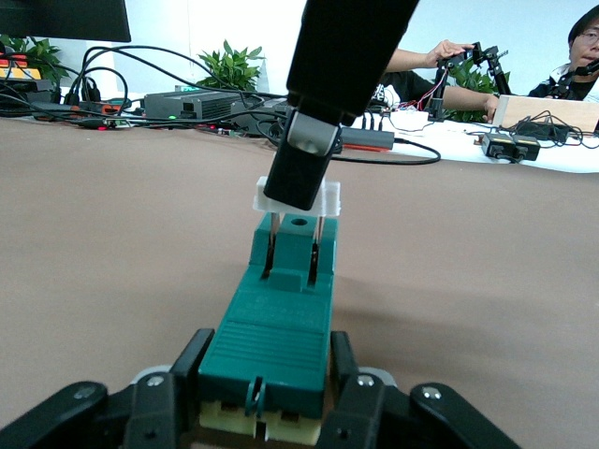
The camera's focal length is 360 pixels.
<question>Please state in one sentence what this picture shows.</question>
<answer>The picture shows a black gripper holding a green switch-like device above a brown surface, with a black arm-like part reaching its white top and electronic equipment in the background.</answer>
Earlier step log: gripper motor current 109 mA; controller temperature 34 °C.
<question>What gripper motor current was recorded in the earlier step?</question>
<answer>The recorded gripper motor current was 109 mA.</answer>
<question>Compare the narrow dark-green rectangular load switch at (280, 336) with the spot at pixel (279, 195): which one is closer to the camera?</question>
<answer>The narrow dark-green rectangular load switch at (280, 336)</answer>
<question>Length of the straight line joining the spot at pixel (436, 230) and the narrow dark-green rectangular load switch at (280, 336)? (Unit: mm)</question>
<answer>225 millimeters</answer>
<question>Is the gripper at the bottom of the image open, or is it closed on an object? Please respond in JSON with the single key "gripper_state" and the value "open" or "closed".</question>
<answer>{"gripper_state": "closed"}</answer>
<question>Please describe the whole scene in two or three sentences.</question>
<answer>In the foreground, black gripper jaws hold a green plastic device with a white part at its top, while a black arm-like part extends down to it from above. A broad brown surface lies behind it, with black cables, boxes of electronic equipment and green plants at the far side. At the upper right, a person wearing glasses is partly visible, and a hand rests on a black mechanical device.</answer>
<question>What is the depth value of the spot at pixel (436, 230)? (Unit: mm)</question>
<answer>320 millimeters</answer>
